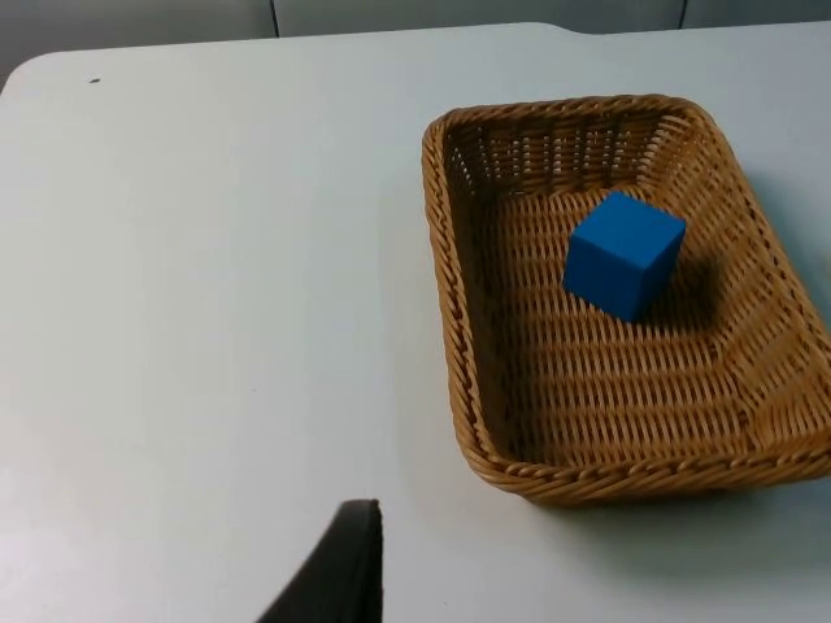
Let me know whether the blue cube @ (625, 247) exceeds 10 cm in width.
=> No
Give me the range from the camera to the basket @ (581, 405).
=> 468 mm
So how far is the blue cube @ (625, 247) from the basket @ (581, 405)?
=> 97 mm
